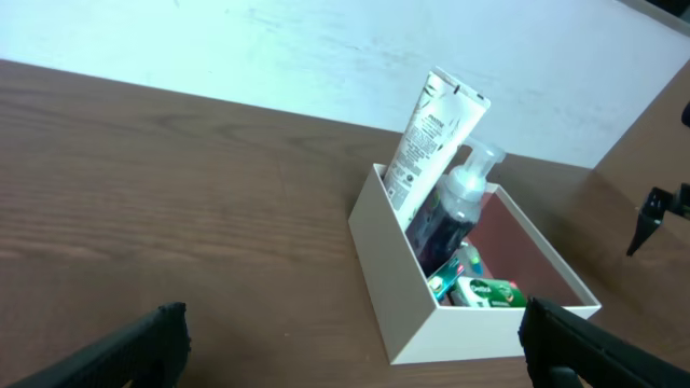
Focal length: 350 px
Input: Measured only along the gripper's pointing direction, how far away from the fingertips is the toothpaste tube at 451,107?
Output: roughly 25.6 cm
Input: Measured only along the gripper's pointing direction, how far away from the fingertips is the green soap packet at 475,292?
Output: roughly 22.3 cm
Input: In the gripper frame, what is the left/right and up/down move toward the toothpaste tube at 451,107?
Output: 9.5 cm right / 0.2 cm up
